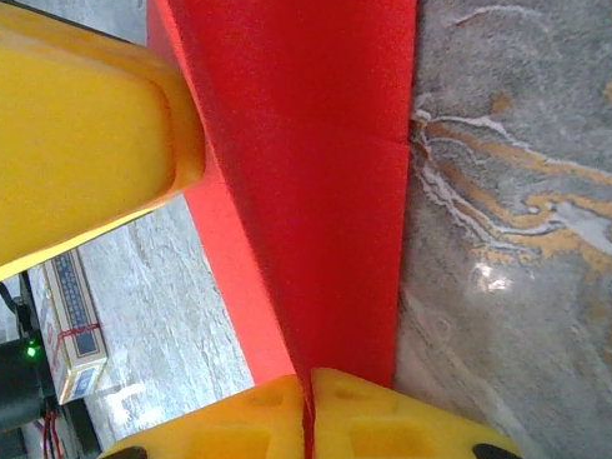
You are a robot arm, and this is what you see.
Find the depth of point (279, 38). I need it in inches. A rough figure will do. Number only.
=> 3
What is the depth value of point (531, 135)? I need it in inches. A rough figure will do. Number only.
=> 2
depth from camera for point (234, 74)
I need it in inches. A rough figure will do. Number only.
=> 3
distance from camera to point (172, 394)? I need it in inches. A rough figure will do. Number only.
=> 7
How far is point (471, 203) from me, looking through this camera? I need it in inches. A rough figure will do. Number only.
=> 3
